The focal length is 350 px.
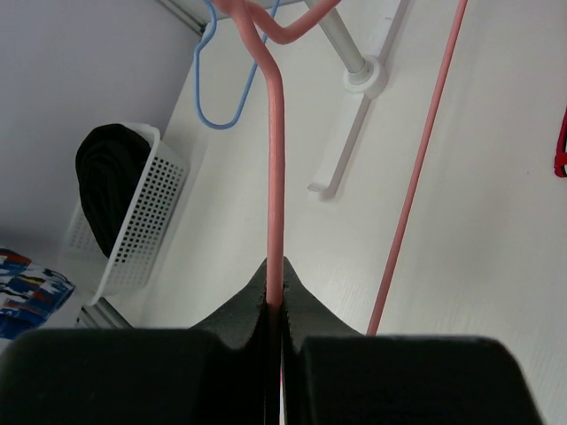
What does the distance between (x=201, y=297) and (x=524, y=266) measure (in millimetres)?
465

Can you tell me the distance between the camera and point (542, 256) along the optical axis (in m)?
0.320

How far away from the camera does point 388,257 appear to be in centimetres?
41.1

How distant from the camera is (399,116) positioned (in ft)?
1.483

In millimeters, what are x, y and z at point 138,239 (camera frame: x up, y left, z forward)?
(-46, 275, 658)

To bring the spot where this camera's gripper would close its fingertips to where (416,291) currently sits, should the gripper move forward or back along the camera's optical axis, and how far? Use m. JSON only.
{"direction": "forward", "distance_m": 0.232}

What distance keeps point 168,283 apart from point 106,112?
16.99 inches

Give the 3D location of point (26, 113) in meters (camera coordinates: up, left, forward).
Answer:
(0.203, 0.513, 0.684)

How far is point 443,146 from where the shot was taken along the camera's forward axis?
0.405m

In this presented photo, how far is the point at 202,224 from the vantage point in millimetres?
645

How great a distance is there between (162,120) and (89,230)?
0.325m

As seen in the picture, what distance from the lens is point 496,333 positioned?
1.070 feet

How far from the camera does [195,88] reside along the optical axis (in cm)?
76.5

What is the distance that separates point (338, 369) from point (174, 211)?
0.719 metres

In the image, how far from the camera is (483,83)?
0.396 m

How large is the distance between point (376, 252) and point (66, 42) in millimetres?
742

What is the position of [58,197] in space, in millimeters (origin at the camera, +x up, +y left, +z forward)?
(41, 497, 758)

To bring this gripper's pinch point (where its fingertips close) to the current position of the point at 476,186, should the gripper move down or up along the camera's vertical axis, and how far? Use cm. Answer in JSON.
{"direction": "up", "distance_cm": 5.2}

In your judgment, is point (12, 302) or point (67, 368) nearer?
point (67, 368)

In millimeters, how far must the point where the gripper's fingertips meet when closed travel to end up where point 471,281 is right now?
285

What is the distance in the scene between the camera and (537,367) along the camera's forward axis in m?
0.302

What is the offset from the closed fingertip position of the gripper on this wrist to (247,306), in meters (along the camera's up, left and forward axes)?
(-0.004, 0.006, -0.057)

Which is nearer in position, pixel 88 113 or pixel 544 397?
pixel 544 397

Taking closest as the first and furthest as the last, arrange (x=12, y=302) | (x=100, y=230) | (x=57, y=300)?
1. (x=12, y=302)
2. (x=57, y=300)
3. (x=100, y=230)

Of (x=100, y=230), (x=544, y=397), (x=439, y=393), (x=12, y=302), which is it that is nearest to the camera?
(x=439, y=393)

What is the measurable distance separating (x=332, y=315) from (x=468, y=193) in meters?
0.349

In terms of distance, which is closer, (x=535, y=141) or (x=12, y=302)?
(x=535, y=141)
